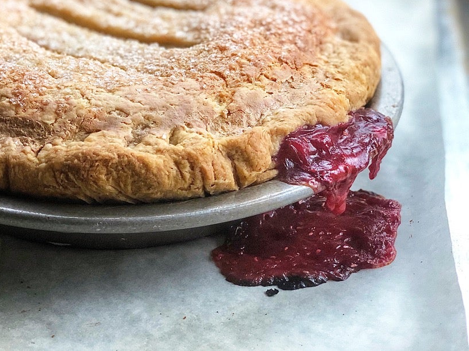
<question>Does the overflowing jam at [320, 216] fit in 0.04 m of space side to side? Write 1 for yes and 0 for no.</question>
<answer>0</answer>
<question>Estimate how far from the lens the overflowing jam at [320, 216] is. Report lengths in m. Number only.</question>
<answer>0.420</answer>
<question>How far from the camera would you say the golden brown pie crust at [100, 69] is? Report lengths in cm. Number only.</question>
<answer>43.3</answer>
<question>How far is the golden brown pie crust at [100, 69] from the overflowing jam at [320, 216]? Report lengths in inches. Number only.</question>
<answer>4.2</answer>
